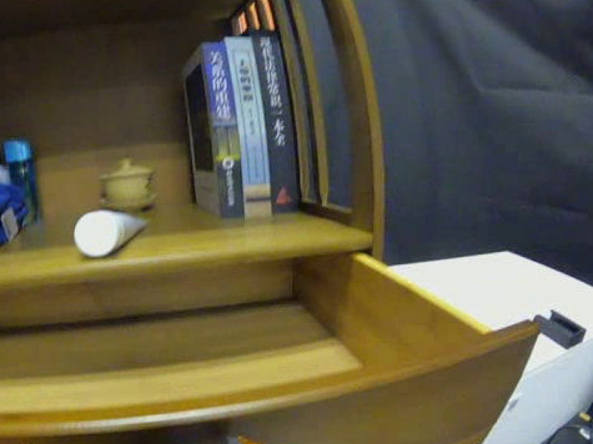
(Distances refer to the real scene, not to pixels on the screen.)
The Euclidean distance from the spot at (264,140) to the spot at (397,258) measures 0.76 m.
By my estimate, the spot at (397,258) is 1.17 m from the camera.
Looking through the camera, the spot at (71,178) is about 0.64 m away.
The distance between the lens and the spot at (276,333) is 0.47 m.
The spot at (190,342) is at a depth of 0.44 m.
